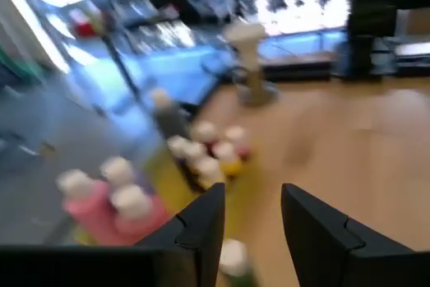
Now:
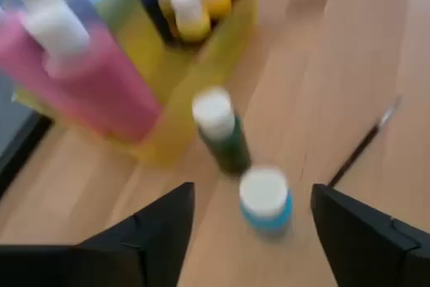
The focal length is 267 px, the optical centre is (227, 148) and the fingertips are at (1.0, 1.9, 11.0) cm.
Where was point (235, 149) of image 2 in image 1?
[250, 284]
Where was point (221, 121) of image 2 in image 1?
[238, 263]
